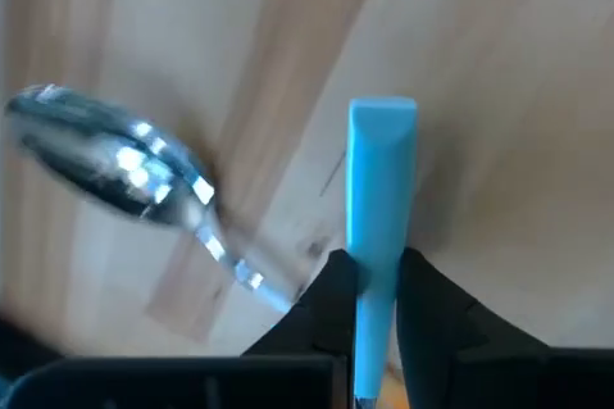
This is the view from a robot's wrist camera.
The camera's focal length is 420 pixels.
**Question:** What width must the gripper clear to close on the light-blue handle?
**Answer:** 13 millimeters

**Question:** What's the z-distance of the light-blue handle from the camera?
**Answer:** 78 millimeters

